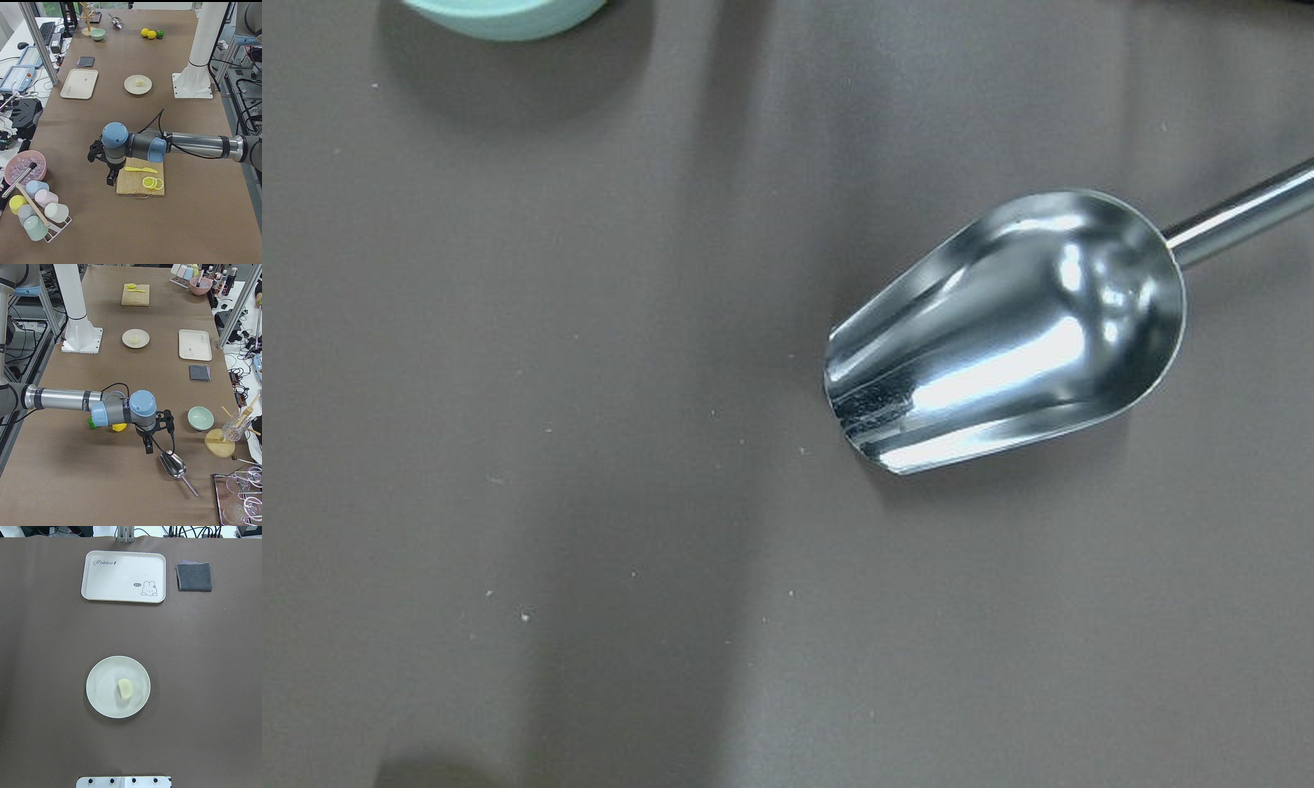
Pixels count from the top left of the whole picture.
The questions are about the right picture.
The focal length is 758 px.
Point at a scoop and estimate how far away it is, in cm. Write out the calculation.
Location: (1010, 336)
Edge pixels: (1047, 193), (1106, 417)
Size in pixels = √((1106 - 1047)² + (417 - 193)²) = 232 px
Actual size ≈ 9.7 cm
Distance from the camera = focal length × actual size / size in pixels = 758 × 9.7 / 232 = 31.7 cm
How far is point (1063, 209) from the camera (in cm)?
31.9
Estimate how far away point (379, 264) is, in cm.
35.8
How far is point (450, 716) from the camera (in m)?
0.336
